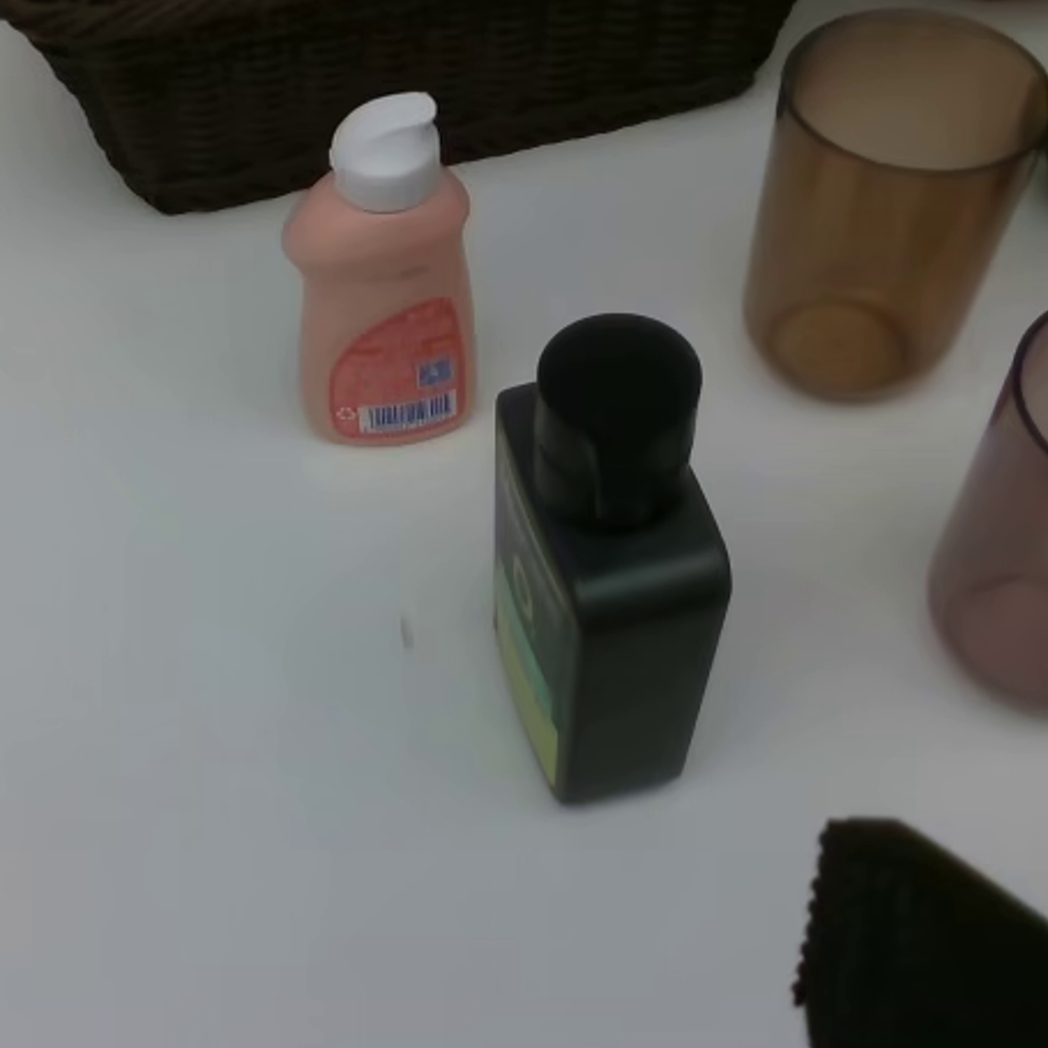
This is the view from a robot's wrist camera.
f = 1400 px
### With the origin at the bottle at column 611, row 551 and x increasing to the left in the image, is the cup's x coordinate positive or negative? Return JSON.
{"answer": "negative"}

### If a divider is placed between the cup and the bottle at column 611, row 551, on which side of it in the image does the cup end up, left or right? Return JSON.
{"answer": "right"}

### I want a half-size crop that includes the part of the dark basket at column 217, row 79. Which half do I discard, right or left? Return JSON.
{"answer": "right"}

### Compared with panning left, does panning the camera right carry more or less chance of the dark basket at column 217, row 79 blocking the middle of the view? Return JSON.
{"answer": "less"}

